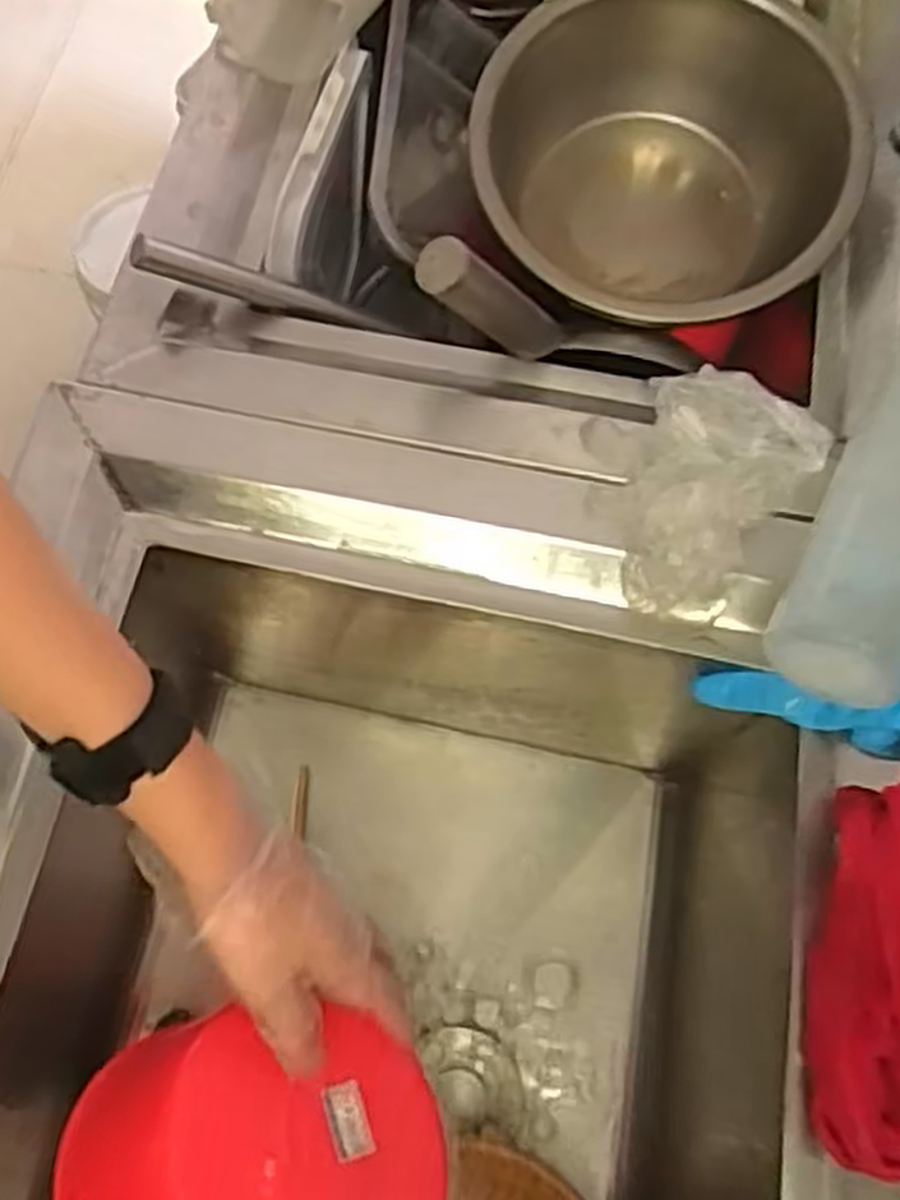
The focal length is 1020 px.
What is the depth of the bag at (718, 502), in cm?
56.2
